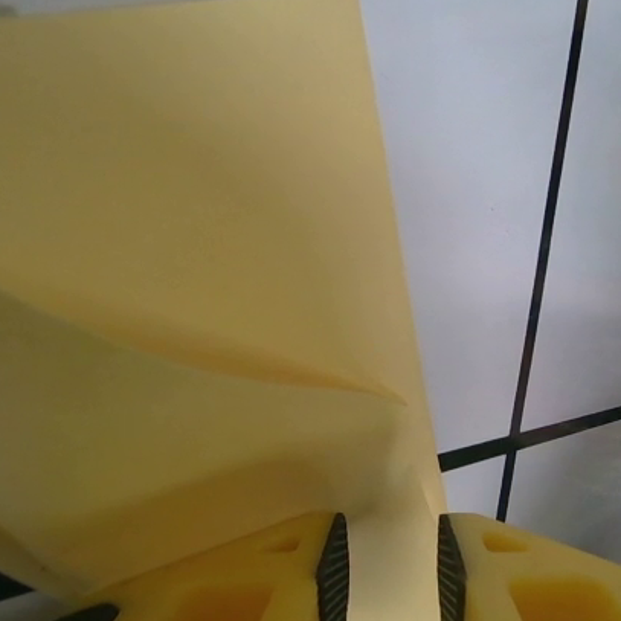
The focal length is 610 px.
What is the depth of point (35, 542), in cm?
6.3
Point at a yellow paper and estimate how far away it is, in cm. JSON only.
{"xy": [157, 342], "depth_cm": 6.8}
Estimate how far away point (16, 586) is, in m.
0.064
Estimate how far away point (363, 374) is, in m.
0.091
